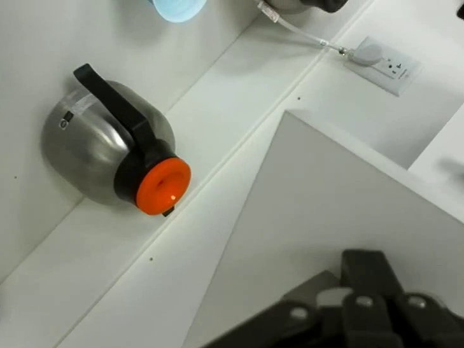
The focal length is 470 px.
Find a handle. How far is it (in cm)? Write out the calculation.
Position in the image: (119, 107)
Edges: (84, 65), (150, 145)
Size in pixels = sqrt((150 - 84)**2 + (145 - 65)**2) = 104 px
Actual size ~ 13.0 cm
Depth = focal length * actual size / size in pixels = 470 * 13.0 / 104 = 58.8 cm
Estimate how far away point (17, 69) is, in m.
0.571
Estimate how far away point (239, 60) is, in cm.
84.2
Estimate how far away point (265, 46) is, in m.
0.845
